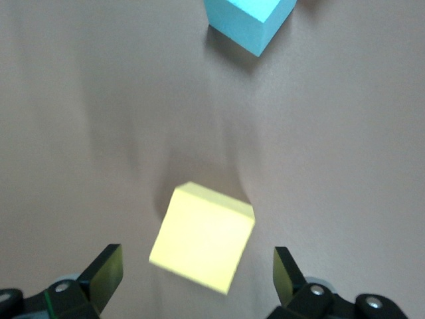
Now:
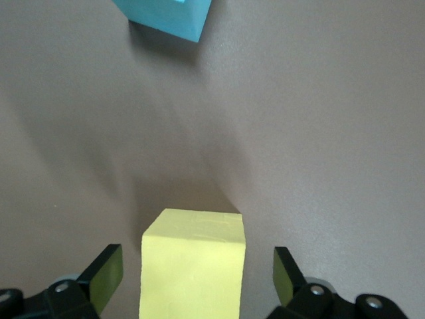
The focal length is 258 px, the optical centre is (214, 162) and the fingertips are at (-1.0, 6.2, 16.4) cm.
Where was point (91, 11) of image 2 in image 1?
[182, 9]
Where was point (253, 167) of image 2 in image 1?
[272, 169]
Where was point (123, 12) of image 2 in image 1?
[207, 17]
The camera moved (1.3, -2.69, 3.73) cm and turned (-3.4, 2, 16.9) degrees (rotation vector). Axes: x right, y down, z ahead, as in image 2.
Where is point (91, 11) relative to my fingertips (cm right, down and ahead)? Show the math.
Match in image 1: (182, 9)
Lens distortion: small
With the camera's turn undone = (182, 9) rotated by (3.4, -2, -16.9) degrees = (124, 5)
Disparity in x = 124 - 91 = 33 px
Pixels from centre = 124 - 214 = -90 px
Depth = (focal length * move right - pixels from centre * move ahead) / disparity = (258 * 1.3 - (-90) * 3.73) / 33 = (335.4 - (-335.7)) / 33 = 671.1 / 33 = 20.3 cm
Right of the camera ≈ -9.8 cm
Down from the camera ≈ -12.0 cm
From the fingertips = (right, down, depth) - fingertips = (-9.8, -12.0, 20.3) - (-1.0, 6.2, 16.4) = (-8.8, -18.2, 3.9) cm
Would closing now pinch that exact spot? no
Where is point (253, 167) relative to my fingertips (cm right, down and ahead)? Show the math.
Match in image 1: (272, 169)
Lens distortion: small
With the camera's turn undone = (272, 169) rotated by (3.4, -2, -16.9) degrees = (260, 138)
Disparity in y = 138 - 167 = -29 px
Pixels from centre = 138 - 162 = -24 px
Depth = (focal length * move down - pixels from centre * move ahead) / disparity = (258 * (-2.69) - (-24) * 3.73) / (-29) = (-694.02 - (-89.52)) / (-29) = -604.5 / (-29) = 20.8 cm
Right of the camera = (x - centre x) * depth / focal length = (253 - 214) * 20.8 / 258 = 3.1 cm
Down from the camera = (y - centre y) * depth / focal length = (167 - 162) * 20.8 / 258 = 0.4 cm
From the fingertips = (right, down, depth) - fingertips = (3.1, 0.4, 20.8) - (-1.0, 6.2, 16.4) = (4.1, -5.8, 4.4) cm
Would closing now pinch that exact spot? no
